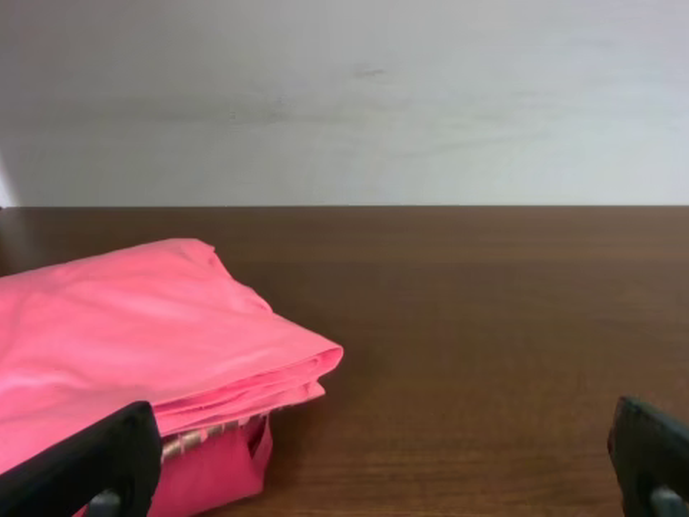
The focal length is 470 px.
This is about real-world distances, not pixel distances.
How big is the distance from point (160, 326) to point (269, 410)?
85 mm

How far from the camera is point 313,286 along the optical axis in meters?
0.464

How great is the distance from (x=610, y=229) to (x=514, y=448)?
36.3 cm

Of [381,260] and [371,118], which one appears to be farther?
[371,118]

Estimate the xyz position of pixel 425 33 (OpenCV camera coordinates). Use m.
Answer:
(0.093, -0.256, 0.523)

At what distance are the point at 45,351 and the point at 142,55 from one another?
1.389 feet

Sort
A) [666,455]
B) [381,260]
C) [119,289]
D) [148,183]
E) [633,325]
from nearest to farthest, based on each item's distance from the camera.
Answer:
[666,455] → [119,289] → [633,325] → [381,260] → [148,183]

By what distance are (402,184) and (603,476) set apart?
1.394 ft

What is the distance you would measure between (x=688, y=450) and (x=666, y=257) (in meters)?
0.498

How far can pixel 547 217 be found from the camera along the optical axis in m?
0.569

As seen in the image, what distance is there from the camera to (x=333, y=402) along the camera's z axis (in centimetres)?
33.0

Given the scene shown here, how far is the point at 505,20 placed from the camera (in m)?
0.505

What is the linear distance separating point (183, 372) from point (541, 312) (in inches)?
11.76

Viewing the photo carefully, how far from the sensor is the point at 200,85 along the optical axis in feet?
1.909

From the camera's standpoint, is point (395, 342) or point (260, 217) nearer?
point (395, 342)

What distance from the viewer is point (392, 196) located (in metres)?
0.621

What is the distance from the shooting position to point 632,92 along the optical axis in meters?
0.520

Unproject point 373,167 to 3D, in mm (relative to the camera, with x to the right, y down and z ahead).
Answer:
(39, -118, 605)

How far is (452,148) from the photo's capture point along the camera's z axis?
581mm

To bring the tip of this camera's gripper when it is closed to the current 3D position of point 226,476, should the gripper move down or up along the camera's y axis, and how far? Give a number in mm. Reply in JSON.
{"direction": "down", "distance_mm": 79}

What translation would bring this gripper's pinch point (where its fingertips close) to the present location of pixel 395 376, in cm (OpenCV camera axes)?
(3.0, 5.5, 25.2)

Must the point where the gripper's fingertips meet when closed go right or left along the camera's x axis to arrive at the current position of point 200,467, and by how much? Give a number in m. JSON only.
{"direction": "left", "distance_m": 0.082}

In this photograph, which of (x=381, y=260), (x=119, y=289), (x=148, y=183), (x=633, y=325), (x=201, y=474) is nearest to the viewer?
(x=201, y=474)

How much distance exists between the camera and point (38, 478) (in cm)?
6.8

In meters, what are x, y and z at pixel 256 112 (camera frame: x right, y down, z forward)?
(-0.108, -0.181, 0.590)

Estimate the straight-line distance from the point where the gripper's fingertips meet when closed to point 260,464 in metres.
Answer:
0.206

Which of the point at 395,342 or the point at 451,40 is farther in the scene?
the point at 451,40
